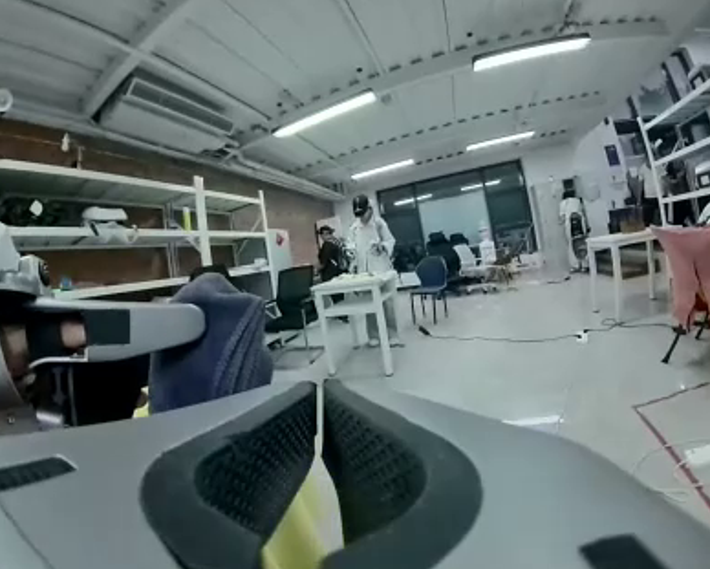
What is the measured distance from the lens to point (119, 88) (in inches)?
64.05

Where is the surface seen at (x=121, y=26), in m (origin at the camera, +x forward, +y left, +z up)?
(1.121, 1.724, 1.902)

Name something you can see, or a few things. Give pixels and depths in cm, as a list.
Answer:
- cloth (211,341): 16.5 cm

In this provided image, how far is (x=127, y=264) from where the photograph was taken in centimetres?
225.3

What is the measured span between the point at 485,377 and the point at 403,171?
4.727 m

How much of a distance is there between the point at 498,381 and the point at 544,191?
4.743m

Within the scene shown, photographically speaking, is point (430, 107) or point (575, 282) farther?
point (575, 282)

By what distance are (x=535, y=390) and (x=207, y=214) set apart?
3.916 metres

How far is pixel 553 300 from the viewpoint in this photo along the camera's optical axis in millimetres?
3506

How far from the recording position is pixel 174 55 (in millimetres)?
1632

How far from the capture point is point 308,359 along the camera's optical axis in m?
2.985

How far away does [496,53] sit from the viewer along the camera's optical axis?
76.62 inches

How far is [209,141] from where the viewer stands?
2.807 m

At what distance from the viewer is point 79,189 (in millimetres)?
1570

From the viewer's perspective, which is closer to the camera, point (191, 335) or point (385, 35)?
point (191, 335)

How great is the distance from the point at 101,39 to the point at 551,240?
6.972 meters

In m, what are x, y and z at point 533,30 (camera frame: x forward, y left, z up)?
(1.953, -1.957, 2.531)

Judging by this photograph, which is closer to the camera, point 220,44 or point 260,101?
point 220,44
